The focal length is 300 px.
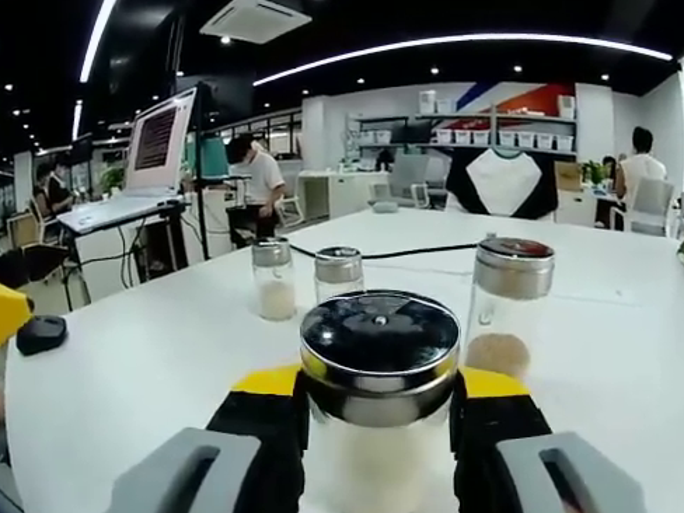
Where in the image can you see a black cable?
[400, 254]

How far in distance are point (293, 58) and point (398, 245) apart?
4.557 metres

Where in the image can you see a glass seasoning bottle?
(379,442)

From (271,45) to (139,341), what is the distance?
4500 millimetres

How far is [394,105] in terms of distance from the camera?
5.093 metres

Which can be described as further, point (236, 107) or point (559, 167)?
point (559, 167)

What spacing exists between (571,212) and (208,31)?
401.5 centimetres

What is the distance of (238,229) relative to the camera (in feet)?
7.593

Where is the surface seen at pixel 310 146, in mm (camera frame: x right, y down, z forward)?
(-698, -2273, 5860)

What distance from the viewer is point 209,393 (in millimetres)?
215

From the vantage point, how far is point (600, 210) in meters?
1.836

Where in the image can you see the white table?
[663,377]

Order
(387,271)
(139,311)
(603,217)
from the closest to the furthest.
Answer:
(139,311), (387,271), (603,217)

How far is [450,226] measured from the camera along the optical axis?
75.8cm

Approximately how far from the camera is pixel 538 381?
19.3cm

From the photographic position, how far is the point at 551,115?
3461mm

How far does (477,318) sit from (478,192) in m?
1.050

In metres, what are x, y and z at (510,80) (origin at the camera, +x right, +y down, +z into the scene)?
(2.798, -2.992, 3.767)

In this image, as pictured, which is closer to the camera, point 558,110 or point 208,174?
point 208,174

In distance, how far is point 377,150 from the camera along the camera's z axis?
5527 mm
